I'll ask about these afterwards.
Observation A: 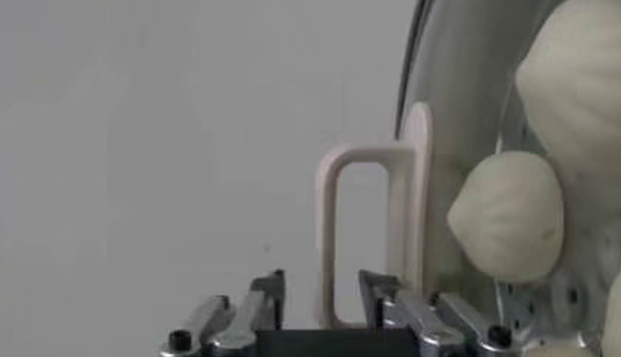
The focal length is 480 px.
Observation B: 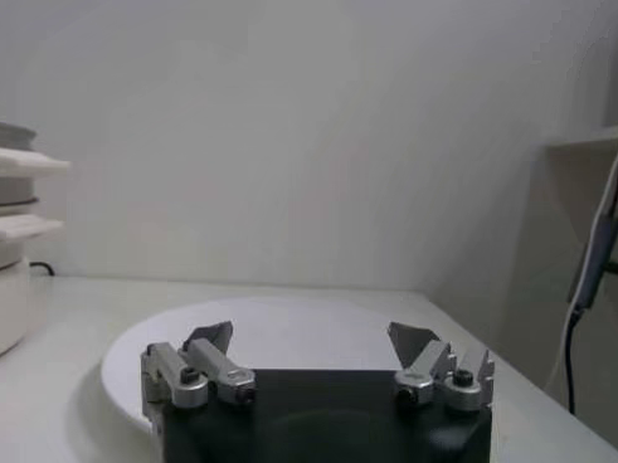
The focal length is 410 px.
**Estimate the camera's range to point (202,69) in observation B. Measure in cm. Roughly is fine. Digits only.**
66

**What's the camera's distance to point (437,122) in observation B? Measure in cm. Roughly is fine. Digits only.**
71

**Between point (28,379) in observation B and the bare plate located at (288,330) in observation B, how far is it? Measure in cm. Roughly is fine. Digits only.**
26

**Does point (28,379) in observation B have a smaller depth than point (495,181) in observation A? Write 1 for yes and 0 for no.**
0

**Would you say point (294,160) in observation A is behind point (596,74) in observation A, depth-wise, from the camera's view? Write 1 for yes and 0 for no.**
1

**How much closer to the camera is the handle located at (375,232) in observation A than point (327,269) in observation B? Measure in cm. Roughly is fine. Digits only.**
20

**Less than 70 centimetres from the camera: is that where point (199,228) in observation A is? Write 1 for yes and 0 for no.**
1

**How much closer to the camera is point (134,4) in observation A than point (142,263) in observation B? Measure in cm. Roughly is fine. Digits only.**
20

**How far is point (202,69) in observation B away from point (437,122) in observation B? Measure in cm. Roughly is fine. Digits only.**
40

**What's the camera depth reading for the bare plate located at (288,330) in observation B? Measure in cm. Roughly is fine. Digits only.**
49

